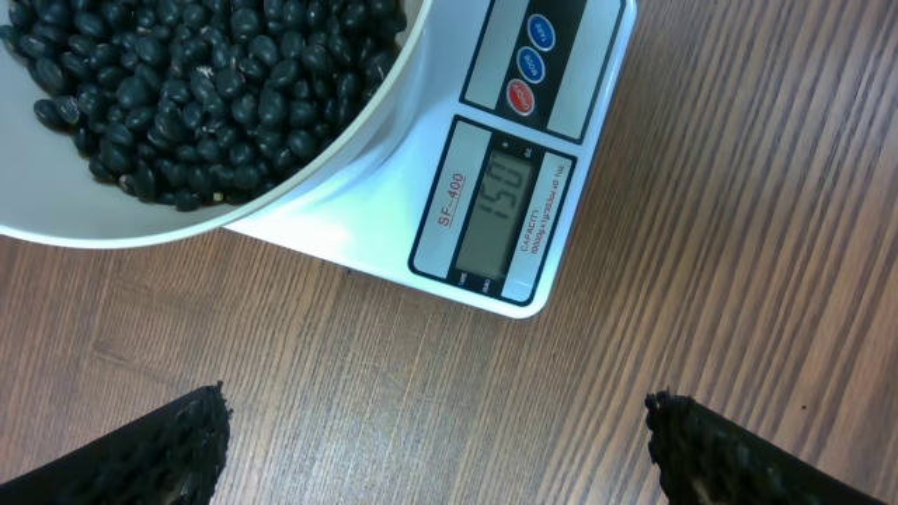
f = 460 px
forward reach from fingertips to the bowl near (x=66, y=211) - 4.9 centimetres
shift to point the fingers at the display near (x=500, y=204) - right 2.1 centimetres, then up 0.7 centimetres
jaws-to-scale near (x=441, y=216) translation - left 0.3 centimetres, then up 0.3 centimetres, then forward 10.5 centimetres
